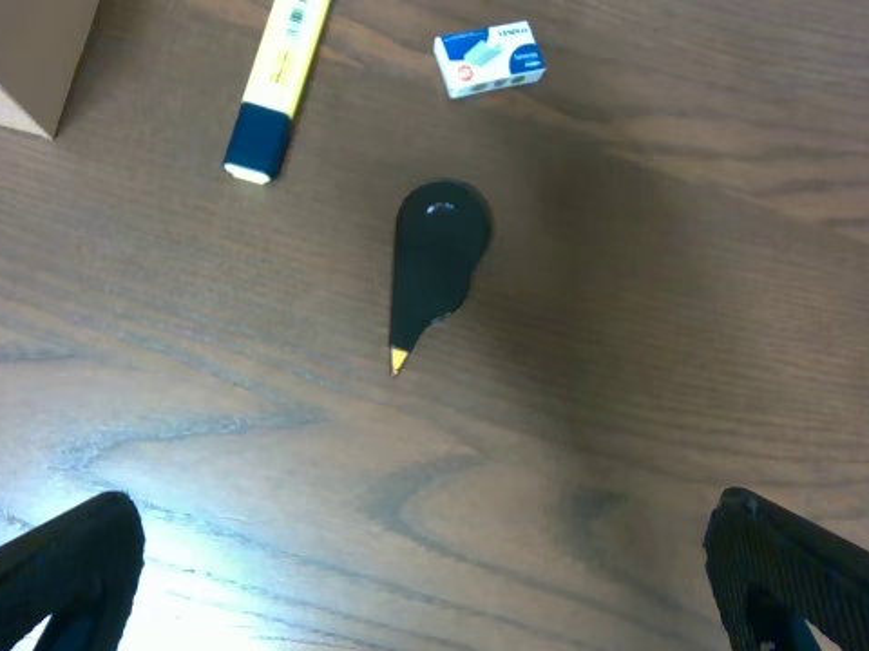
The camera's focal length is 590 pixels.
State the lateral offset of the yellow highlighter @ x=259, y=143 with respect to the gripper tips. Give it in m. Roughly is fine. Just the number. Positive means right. -0.08
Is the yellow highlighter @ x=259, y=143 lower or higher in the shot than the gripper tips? higher
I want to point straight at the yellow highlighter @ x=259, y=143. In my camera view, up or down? up
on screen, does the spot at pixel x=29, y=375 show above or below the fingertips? above
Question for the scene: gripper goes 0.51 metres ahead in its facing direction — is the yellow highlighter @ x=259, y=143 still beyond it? no
